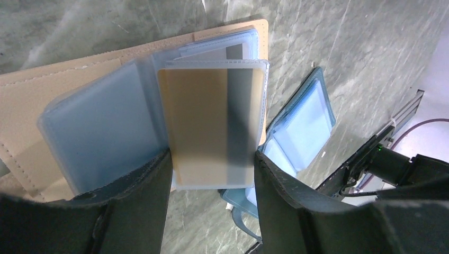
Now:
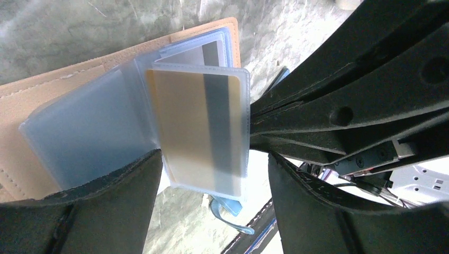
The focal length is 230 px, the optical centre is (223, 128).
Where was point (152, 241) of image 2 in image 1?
[176, 239]
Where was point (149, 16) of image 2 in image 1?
[172, 28]
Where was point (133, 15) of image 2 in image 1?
[155, 28]
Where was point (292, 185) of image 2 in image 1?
on the gripper
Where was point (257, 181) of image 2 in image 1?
hidden
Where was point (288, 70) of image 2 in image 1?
[327, 71]
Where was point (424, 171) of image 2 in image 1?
out of view
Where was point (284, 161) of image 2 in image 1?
on the gripper
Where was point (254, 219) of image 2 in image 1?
hidden
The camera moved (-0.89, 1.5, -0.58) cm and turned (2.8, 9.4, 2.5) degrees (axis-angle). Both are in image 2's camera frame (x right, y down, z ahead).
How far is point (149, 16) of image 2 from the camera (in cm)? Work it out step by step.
Same point in image 1: (172, 28)
Lens distortion: small
Corrected for the turn = (172, 28) rotated by (-2.8, -9.4, -2.5) degrees = (128, 39)
Shift in y = 39 - 16 = 23 px
Pixels from centre = 39 - 128 = -89 px
Depth = (focal length · move down - pixels from centre · move ahead) / shift = (230 · 1.5 - (-89) · (-0.58)) / 23 = (345 - 51.62) / 23 = 293.38 / 23 = 12.8 cm
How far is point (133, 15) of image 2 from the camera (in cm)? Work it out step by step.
Same point in image 1: (155, 28)
Lens distortion: small
Corrected for the turn = (155, 28) rotated by (-2.8, -9.4, -2.5) degrees = (109, 39)
Shift in x = 109 - 133 = -24 px
Pixels from centre = 109 - 223 = -114 px
Depth = (focal length · move right - pixels from centre · move ahead) / shift = (230 · (-0.89) - (-114) · (-0.58)) / (-24) = (-204.7 - 66.12) / (-24) = -270.82 / (-24) = 11.3 cm
